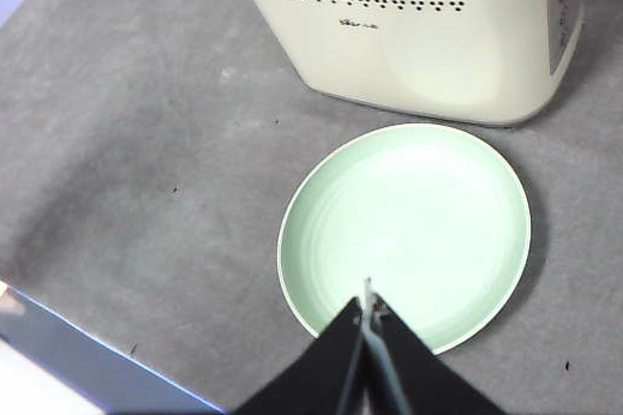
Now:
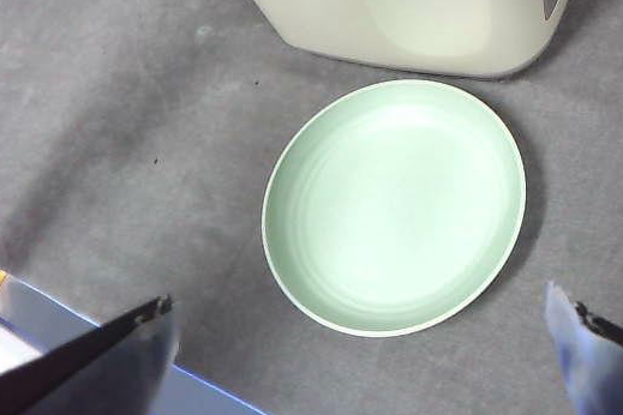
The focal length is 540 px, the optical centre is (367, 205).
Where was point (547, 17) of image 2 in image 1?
[552, 74]
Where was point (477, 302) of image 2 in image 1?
[481, 334]
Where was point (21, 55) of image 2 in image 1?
[48, 86]
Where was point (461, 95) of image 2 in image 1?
[471, 140]
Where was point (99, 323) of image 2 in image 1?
[108, 343]
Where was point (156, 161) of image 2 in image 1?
[175, 189]
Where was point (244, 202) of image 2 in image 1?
[259, 231]
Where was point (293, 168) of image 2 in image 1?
[309, 200]
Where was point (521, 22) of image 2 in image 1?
[529, 75]
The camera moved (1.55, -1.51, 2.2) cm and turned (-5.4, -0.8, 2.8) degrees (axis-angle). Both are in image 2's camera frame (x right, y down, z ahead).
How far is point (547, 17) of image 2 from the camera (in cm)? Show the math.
Same point in image 1: (552, 74)
Lens distortion: small
With the camera's turn undone = (552, 74) rotated by (5.4, 0.8, -2.8) degrees = (558, 8)
Disparity in x = 558 − 547 = 11 px
Pixels from centre = 558 − 367 = 191 px
Depth = (focal length × move right − pixels from centre × move ahead) / disparity = (540 × 1.55 − 191 × 2.2) / 11 = (837 − 420.2) / 11 = 416.8 / 11 = 37.9 cm
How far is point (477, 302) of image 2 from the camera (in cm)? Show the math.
Same point in image 1: (481, 334)
Lens distortion: small
With the camera's turn undone = (481, 334) rotated by (5.4, 0.8, -2.8) degrees = (492, 276)
Disparity in y = 276 − 302 = -26 px
Pixels from centre = 276 − 205 = 71 px
Depth = (focal length × move down − pixels from centre × move ahead) / disparity = (540 × (-1.51) − 71 × 2.2) / (-26) = (-815.4 − 156.2) / (-26) = -971.6 / (-26) = 37.4 cm
